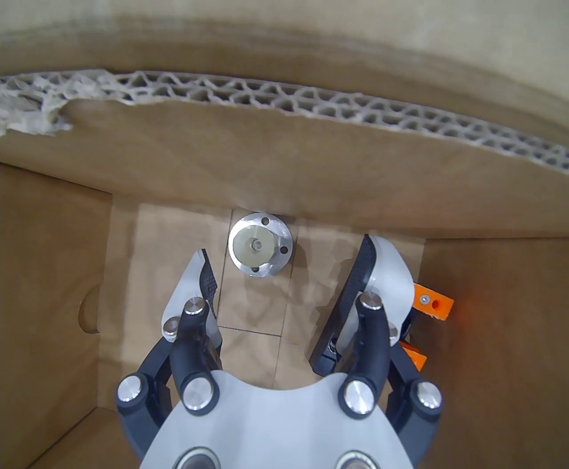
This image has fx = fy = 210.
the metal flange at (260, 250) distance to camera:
172 mm.
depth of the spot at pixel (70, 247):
160 mm.
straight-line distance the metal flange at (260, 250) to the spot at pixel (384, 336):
115 mm.
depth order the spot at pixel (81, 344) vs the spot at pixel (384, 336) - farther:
The spot at pixel (81, 344).
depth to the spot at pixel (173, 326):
83 mm.
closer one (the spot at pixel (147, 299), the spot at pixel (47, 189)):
The spot at pixel (47, 189).
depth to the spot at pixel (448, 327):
149 mm.
